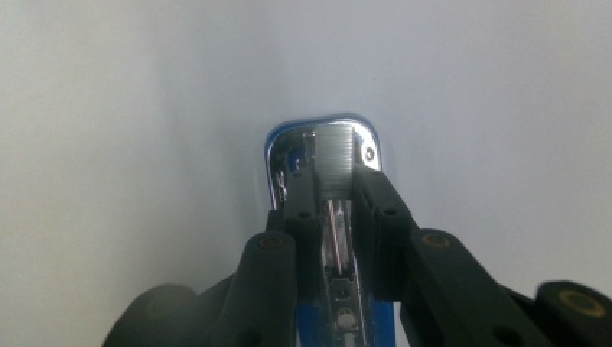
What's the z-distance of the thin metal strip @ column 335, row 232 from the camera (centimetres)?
11.4 centimetres
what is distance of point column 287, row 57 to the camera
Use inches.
6.3 inches
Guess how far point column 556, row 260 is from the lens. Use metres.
0.165 metres
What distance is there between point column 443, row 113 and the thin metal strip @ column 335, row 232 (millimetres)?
92 millimetres
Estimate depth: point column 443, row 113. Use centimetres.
16.1 centimetres
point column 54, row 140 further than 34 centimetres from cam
No
